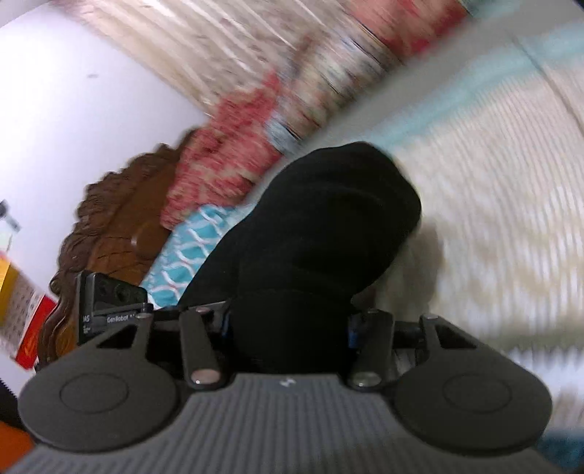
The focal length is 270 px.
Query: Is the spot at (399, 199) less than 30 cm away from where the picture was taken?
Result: Yes.
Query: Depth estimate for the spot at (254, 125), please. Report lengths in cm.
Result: 97.3 cm or so.
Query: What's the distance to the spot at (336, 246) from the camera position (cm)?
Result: It's roughly 13.0 cm from the lens.
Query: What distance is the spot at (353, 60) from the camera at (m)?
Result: Its depth is about 0.508 m.
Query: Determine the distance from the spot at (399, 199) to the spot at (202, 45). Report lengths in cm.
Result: It comes to 153.9 cm.
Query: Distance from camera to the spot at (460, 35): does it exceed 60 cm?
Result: No.
